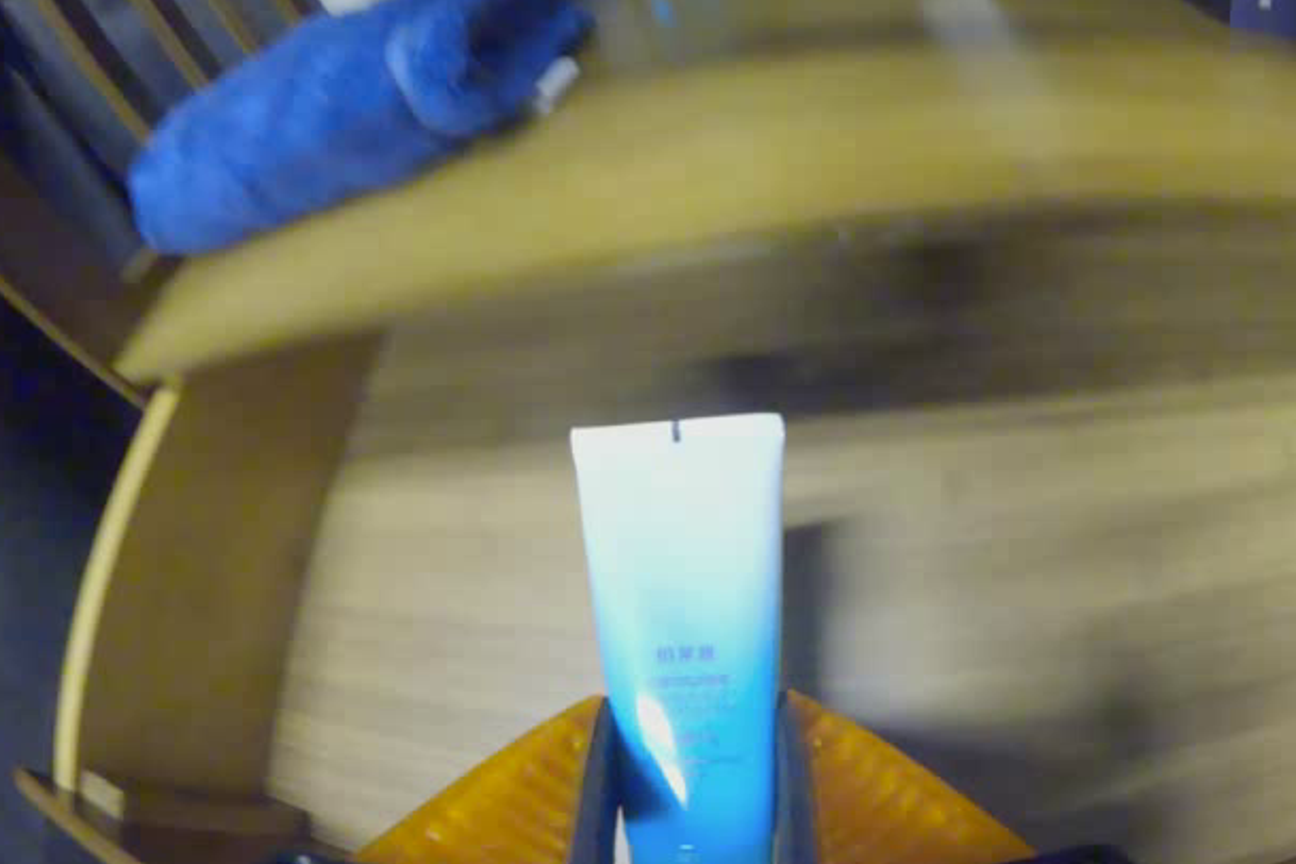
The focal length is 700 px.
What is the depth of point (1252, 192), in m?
0.136
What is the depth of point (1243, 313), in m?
0.240
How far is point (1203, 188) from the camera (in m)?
0.141
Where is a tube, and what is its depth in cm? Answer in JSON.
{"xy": [679, 475], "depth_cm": 12.1}
